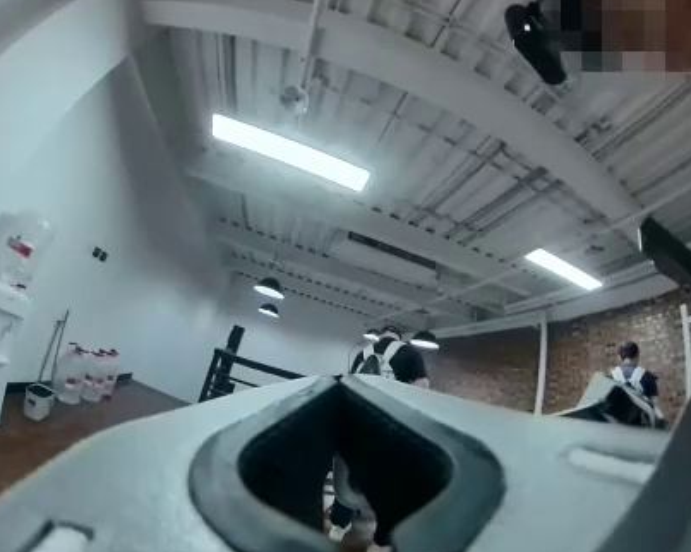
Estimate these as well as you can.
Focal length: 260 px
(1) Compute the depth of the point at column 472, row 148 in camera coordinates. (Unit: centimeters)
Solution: approx. 186.8 cm
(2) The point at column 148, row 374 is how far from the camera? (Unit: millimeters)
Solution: approx. 3315 mm
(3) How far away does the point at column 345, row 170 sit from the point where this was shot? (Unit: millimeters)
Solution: approx. 1686 mm
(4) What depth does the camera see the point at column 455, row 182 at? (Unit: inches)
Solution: approx. 90.0 in
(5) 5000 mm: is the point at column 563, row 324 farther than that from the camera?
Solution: no
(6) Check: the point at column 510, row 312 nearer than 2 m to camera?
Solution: no
